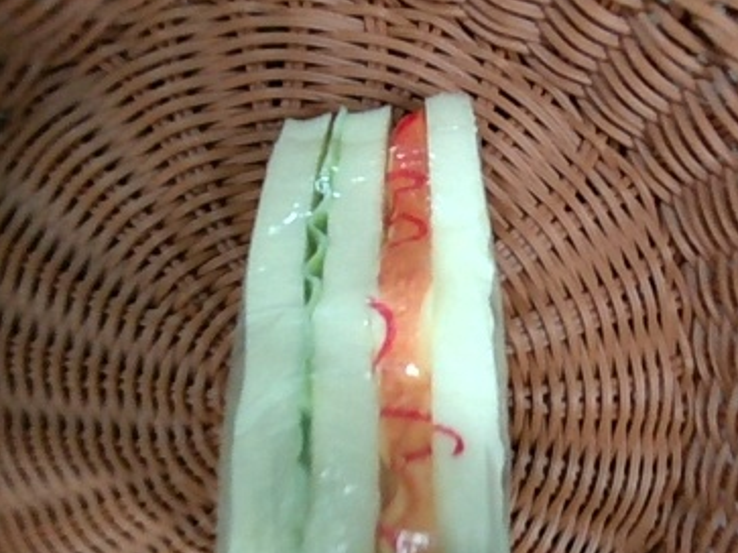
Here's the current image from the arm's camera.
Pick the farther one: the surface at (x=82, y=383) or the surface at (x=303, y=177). The more distant is the surface at (x=82, y=383).
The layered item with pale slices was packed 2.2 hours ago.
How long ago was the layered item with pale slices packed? 2.2 hours ago
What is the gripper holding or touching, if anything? No gripper is visible, so it can't be told
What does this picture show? A toy or wrapped sandwich-like item with pale layers, a green frilly layer and an orange-red layer, set against a brown woven wicker surface.
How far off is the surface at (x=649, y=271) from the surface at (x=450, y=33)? It's about 8.4 centimetres.
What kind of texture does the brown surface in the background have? Woven, like wicker
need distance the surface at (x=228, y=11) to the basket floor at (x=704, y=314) About 15.1 centimetres, straight-line.
